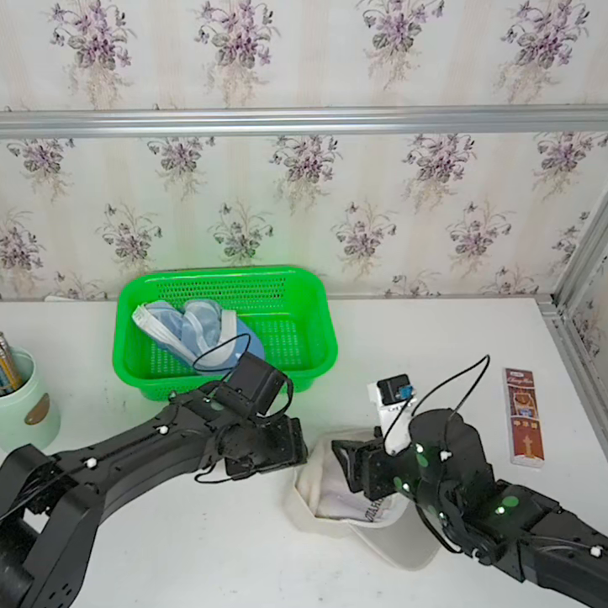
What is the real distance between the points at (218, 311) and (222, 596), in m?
0.51
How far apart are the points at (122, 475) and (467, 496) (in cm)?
34.3
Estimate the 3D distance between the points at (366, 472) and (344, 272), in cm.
59.2
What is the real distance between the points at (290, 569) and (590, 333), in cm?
78.2
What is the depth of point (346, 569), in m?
0.88
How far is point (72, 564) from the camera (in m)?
0.48
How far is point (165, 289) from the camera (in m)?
1.15
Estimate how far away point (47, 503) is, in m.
0.53
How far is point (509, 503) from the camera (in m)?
0.61
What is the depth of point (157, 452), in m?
0.58
